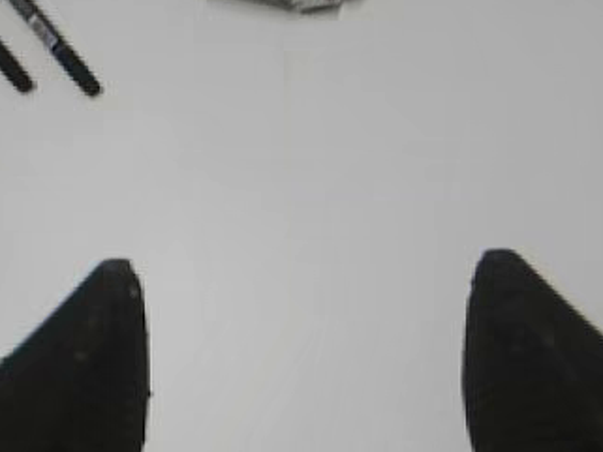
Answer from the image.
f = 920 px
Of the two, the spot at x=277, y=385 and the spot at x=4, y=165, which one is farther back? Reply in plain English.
The spot at x=4, y=165.
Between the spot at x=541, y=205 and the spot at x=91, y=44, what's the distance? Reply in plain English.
roughly 21 cm
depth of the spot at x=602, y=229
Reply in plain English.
35 cm from the camera.
